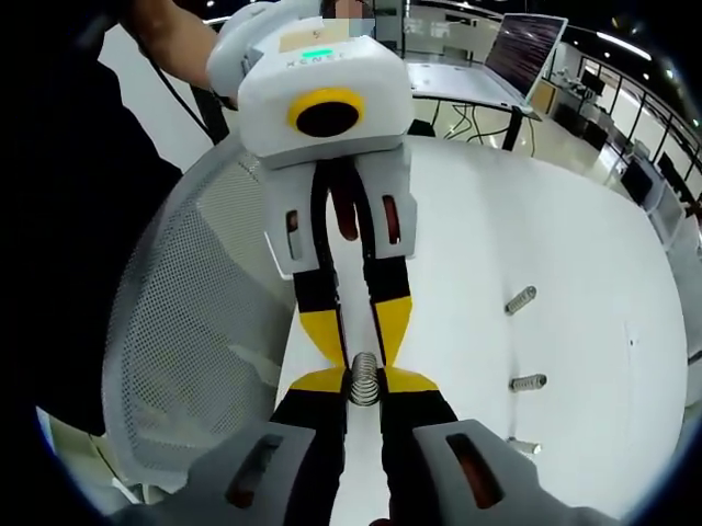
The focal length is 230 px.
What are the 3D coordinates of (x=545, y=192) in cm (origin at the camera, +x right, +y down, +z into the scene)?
(40.1, -16.4, 36.7)

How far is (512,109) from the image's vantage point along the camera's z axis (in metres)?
0.29

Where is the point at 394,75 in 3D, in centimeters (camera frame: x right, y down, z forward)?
(1.1, -6.4, 5.7)

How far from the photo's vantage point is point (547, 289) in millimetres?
257

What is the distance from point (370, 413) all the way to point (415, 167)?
1.339 feet

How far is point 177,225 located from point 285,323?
0.864ft

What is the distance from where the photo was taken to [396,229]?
12.3cm

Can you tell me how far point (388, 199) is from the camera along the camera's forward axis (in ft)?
0.40

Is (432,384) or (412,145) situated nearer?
(432,384)

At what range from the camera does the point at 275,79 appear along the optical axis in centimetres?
5.2

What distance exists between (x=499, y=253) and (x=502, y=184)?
0.18 metres

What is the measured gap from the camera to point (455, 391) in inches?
8.24

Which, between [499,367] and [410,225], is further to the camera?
[499,367]

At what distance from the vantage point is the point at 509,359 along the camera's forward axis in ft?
0.72

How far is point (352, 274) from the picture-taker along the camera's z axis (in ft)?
0.96

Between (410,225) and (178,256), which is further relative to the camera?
(178,256)

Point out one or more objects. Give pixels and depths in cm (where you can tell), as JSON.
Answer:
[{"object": "mesh chair", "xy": [199, 318]}, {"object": "small coil spring", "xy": [364, 379], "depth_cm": 11.2}]

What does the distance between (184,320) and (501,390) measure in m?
0.37
